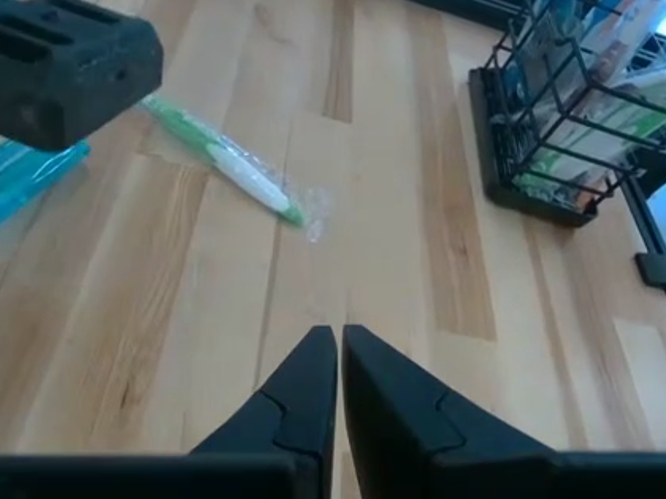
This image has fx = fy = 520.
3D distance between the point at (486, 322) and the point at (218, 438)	26.0 centimetres
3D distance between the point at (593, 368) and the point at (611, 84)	16.0 centimetres
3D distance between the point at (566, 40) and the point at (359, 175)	15.1 centimetres
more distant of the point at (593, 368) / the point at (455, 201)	the point at (455, 201)
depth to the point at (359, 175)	33.8 centimetres
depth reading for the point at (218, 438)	6.1 centimetres
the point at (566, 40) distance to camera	32.5 centimetres
